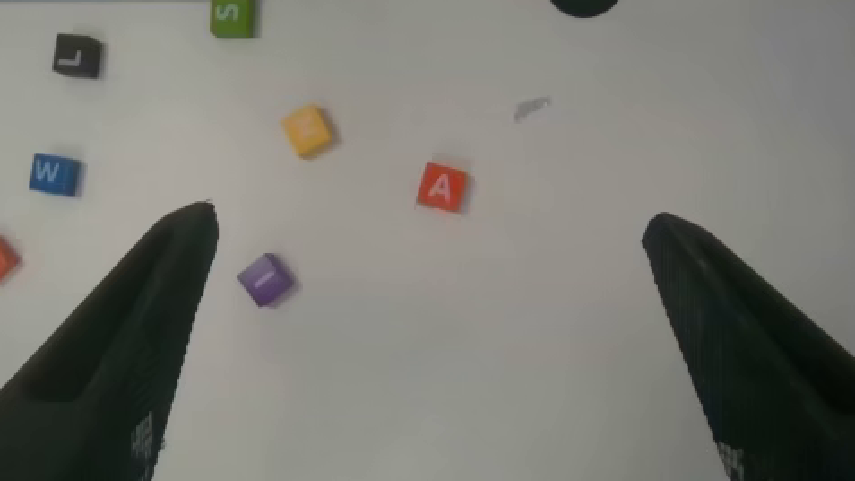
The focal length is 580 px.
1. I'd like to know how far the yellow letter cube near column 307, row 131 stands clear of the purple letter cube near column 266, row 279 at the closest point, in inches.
Approximately 3.0 inches
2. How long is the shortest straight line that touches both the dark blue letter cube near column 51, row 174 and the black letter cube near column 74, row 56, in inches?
Approximately 2.5 inches
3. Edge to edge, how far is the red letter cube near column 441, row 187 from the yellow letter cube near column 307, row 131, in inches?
Approximately 2.9 inches
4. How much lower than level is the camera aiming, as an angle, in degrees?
Approximately 87 deg
